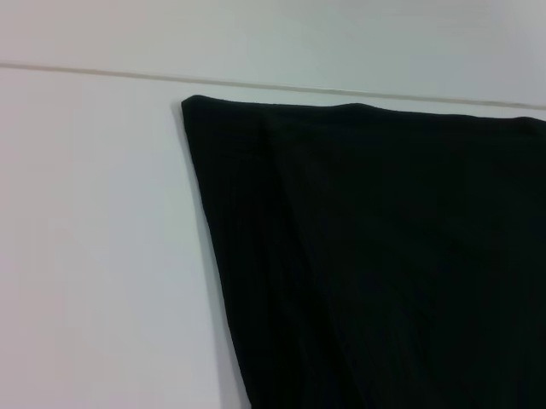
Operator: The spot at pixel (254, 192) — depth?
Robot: Around 27.4 centimetres.
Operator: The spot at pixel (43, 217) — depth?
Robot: Around 23.9 centimetres.
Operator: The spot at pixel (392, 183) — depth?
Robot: Around 31.8 centimetres.
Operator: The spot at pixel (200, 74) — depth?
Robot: Around 32.8 centimetres.
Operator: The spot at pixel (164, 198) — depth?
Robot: Around 25.9 centimetres.
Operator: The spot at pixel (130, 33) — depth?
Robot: Around 33.0 centimetres.
